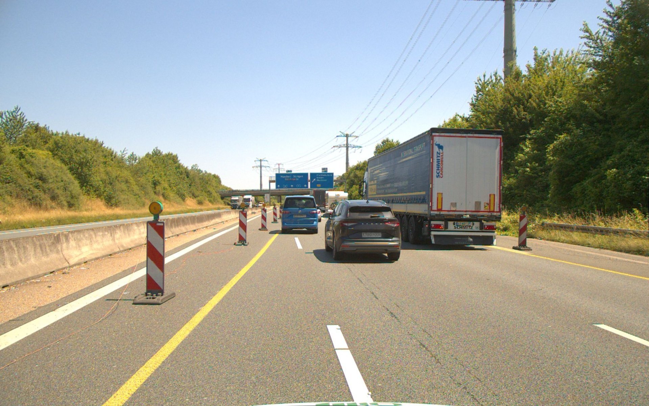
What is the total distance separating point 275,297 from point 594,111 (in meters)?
31.6

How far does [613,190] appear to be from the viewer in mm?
26160

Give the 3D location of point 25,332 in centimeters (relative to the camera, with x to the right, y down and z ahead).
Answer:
(-357, 149, 642)

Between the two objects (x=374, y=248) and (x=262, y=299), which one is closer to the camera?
(x=262, y=299)

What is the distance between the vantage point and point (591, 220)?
87.6 feet

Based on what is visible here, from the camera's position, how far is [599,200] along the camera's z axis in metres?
26.9

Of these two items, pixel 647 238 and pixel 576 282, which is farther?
pixel 647 238

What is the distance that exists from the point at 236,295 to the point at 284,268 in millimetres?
3880

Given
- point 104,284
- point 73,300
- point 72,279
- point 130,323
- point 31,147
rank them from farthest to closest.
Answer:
1. point 31,147
2. point 72,279
3. point 104,284
4. point 73,300
5. point 130,323

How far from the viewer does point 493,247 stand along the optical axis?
19.4 m

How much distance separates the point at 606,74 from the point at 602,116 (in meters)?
7.18

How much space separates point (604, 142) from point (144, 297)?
1198 inches

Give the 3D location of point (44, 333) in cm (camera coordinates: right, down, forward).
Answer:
(-327, 146, 625)

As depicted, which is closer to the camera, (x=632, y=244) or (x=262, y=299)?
(x=262, y=299)

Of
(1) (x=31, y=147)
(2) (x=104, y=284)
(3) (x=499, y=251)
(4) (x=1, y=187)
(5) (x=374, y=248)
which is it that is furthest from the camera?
(1) (x=31, y=147)

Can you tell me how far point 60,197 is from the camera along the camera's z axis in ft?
210

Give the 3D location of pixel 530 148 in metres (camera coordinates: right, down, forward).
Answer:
(15.36, -3.75, 41.69)

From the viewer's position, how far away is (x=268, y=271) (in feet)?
39.7

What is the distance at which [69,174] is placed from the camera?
251 ft

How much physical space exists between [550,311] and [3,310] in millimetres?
7717

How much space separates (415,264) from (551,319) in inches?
258

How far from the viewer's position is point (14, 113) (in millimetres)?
75416

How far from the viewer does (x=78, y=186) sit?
73309 mm
